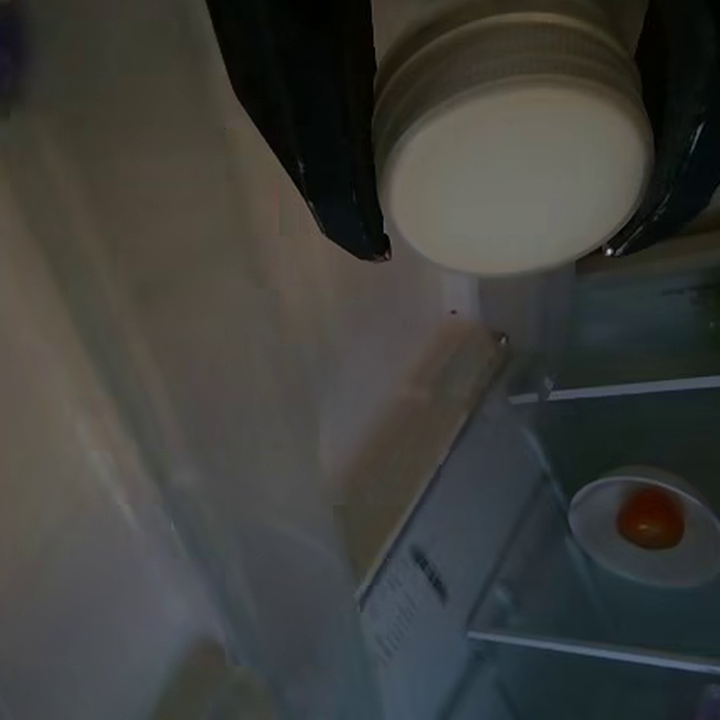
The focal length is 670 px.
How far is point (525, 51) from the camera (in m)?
0.074
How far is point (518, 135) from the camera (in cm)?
7.7
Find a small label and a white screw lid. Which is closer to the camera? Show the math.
Small label: pixel (412, 591), depth ≈ 46.0 cm
White screw lid: pixel (510, 167), depth ≈ 8.0 cm
Depths: 8.0 < 46.0
Answer: white screw lid
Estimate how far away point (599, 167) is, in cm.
8.1
